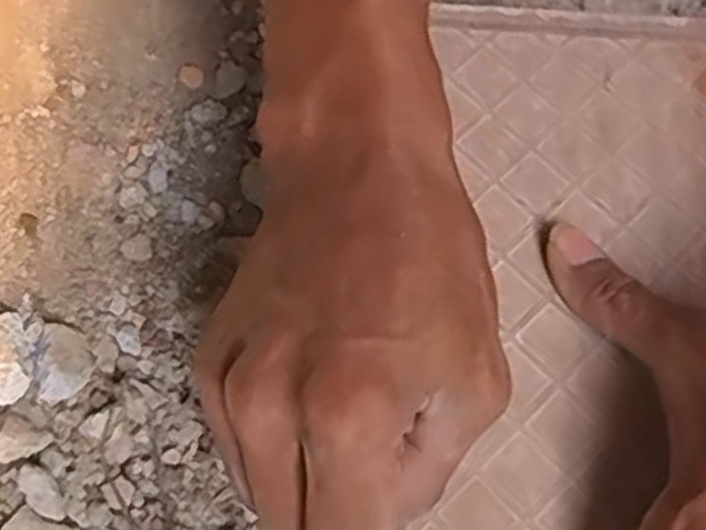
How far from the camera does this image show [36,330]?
31.7cm

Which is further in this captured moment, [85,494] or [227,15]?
[227,15]

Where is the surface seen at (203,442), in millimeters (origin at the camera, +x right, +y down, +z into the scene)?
(-56, 66, 325)

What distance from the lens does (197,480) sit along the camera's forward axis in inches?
12.68

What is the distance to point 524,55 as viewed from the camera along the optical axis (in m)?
0.372

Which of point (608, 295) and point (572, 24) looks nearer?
point (608, 295)

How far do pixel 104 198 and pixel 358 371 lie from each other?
174mm

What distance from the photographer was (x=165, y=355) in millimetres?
331

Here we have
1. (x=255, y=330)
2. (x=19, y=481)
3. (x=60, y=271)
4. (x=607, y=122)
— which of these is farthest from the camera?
(x=607, y=122)

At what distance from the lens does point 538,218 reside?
0.344 m

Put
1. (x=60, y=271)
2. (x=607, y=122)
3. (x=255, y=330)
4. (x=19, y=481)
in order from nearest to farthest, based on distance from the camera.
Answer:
(x=255, y=330) → (x=19, y=481) → (x=60, y=271) → (x=607, y=122)

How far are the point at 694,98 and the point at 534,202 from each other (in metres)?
0.085

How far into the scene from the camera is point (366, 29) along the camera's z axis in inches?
9.66

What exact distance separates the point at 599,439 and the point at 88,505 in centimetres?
17.7

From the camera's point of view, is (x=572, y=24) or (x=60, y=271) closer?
(x=60, y=271)

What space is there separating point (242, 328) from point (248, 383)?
0.021 m

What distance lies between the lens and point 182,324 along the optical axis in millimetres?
337

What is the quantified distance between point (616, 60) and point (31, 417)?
10.66 inches

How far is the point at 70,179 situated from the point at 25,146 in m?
0.023

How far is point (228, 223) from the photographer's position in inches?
14.00

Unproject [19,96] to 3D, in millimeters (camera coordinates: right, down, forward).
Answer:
(-134, -68, 333)

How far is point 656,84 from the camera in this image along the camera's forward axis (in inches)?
14.84

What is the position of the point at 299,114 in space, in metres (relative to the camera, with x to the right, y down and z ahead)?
(-0.016, -0.043, 0.254)
